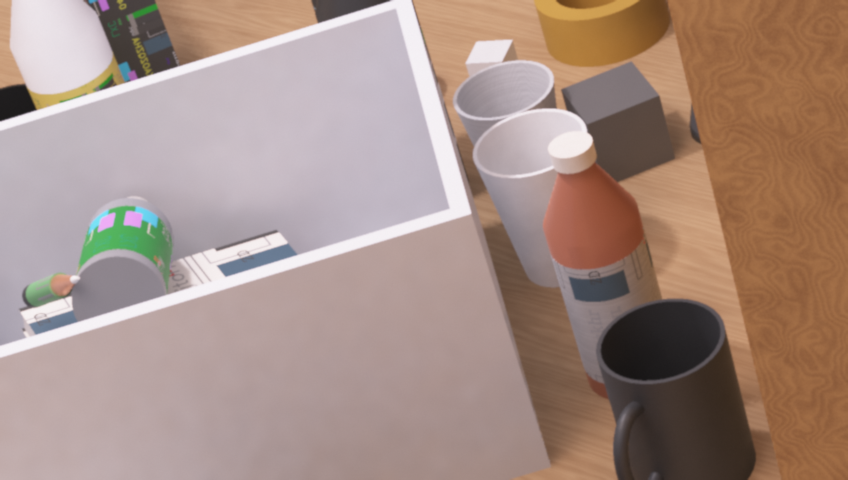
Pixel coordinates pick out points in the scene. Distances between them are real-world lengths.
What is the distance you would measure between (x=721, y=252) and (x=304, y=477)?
0.377 meters

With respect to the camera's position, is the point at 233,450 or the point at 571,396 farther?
the point at 571,396

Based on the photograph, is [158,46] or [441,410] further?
[158,46]

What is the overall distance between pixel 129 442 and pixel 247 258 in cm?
25.0

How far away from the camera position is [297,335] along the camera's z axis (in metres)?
1.472

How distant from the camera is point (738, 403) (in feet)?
4.843

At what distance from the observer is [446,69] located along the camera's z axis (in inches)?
79.60

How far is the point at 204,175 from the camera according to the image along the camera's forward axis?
68.25 inches

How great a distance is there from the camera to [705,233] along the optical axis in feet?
5.669

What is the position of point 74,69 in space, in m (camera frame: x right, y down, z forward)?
(-0.284, -0.139, 1.850)

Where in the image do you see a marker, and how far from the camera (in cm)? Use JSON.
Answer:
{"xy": [48, 290], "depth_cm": 156.7}

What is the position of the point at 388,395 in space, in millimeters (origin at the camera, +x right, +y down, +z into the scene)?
(-24, 103, 1509)

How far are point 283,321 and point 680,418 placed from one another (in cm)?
26.1

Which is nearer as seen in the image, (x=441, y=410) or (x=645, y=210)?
(x=441, y=410)

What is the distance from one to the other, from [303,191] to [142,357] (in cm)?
32.2

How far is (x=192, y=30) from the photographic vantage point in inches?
86.90

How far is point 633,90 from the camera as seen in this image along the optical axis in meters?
1.798

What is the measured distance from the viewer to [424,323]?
148.1 centimetres
